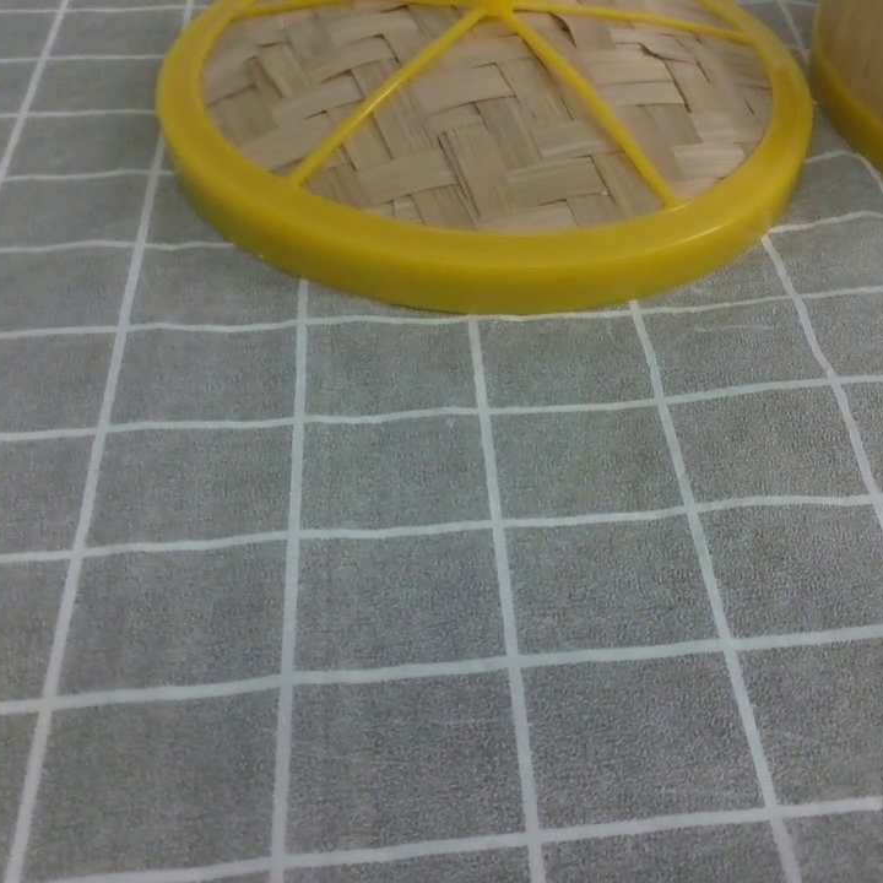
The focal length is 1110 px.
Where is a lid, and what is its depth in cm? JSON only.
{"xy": [488, 134], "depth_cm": 32.2}
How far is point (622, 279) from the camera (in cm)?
30.0
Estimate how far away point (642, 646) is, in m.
0.23
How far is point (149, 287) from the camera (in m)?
0.29
